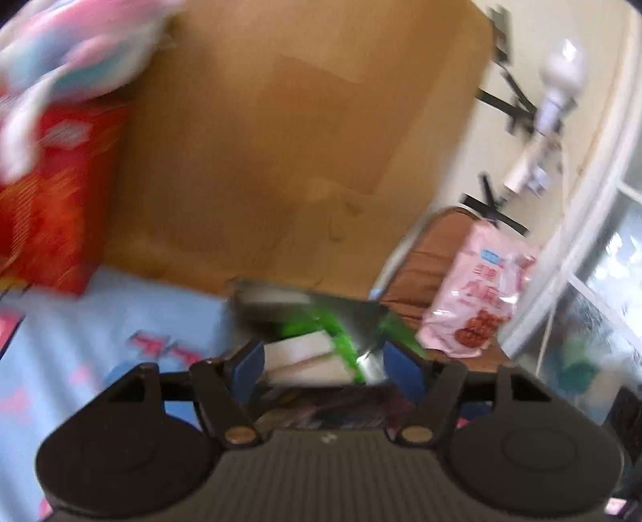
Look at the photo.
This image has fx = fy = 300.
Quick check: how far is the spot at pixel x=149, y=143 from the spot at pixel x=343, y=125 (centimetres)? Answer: About 23.1 cm
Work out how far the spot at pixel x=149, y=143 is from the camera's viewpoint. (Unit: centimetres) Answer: About 27.7 cm
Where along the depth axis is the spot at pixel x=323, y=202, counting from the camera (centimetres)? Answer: About 37.8 cm
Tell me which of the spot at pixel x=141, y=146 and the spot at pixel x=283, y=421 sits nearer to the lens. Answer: The spot at pixel x=283, y=421
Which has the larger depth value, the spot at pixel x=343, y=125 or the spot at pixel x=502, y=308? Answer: The spot at pixel x=502, y=308
